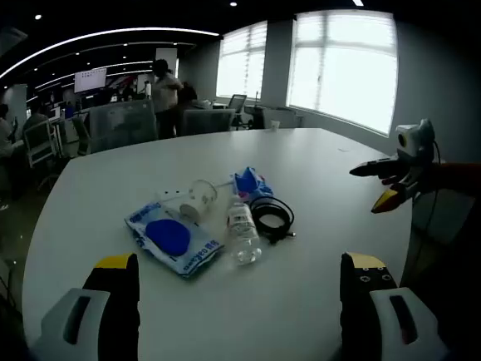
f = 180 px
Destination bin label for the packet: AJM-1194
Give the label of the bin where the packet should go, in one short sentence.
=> The packet should go in the bin labelled AJM-1194.
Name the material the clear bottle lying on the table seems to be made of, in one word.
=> Plastic
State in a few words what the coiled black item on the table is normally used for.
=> Connecting electronic devices
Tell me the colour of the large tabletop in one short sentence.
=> The tabletop is white.
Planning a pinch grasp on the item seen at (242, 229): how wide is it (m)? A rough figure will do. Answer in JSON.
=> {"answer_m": 0.05}
